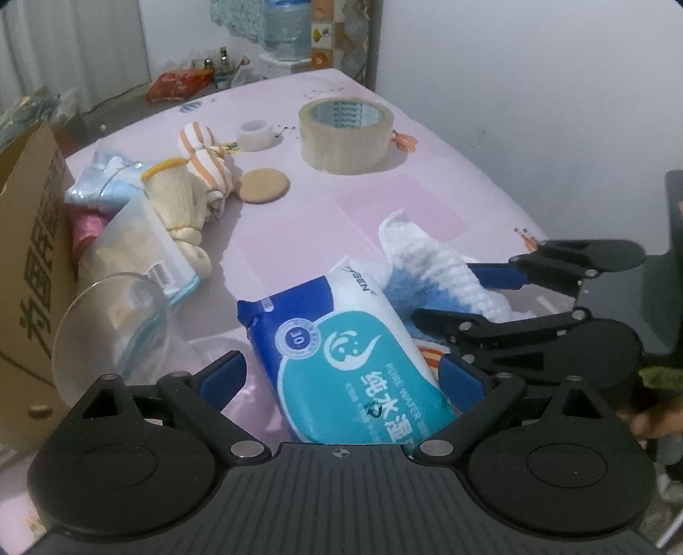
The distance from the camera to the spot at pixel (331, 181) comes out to 30 cm.
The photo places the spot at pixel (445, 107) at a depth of 81 cm.
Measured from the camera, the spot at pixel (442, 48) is 69 cm away.
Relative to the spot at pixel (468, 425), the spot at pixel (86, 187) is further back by 14 cm.
